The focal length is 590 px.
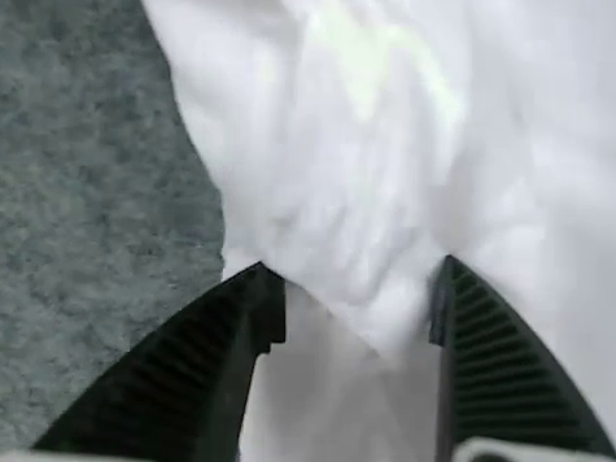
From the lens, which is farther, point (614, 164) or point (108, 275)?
point (108, 275)

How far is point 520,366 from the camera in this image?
0.311 feet

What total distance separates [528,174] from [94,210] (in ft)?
0.30

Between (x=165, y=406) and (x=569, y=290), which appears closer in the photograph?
(x=165, y=406)

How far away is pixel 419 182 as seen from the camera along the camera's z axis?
11.2 centimetres

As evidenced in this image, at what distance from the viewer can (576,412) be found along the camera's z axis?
3.39 inches

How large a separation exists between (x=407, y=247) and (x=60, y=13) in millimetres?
79

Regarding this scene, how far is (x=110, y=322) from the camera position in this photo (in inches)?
5.73

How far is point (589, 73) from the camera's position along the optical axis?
102 millimetres

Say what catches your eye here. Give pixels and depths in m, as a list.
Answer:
- white shirt (431, 65): 0.102 m

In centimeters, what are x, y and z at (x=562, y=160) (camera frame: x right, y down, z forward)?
(4.8, -1.3, 11.1)

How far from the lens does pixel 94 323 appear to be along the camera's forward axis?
5.75 inches

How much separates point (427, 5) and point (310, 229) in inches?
1.86

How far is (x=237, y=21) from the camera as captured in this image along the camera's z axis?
10.1cm

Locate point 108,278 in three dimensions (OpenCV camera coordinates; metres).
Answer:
(-0.046, 0.011, 0.138)

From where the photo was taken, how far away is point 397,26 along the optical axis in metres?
0.10

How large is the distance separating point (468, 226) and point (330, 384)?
0.05 metres

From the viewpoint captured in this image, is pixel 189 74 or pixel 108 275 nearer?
pixel 189 74
